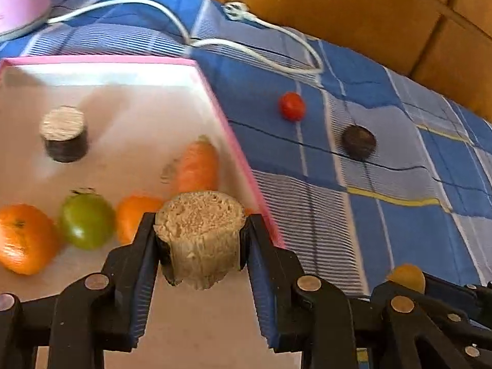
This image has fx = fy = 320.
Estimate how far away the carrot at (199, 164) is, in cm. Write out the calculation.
Physical span ~ 2.8 cm
Opposite edges: (177, 164), (218, 164)
Apparent span = 218 - 177 = 41 px
Distance from the camera = focal length * physical span / apparent span = 320 * 2.8 / 41 = 21.9 cm
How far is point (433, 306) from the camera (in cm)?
10.0
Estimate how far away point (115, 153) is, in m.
0.231
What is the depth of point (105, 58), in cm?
27.3
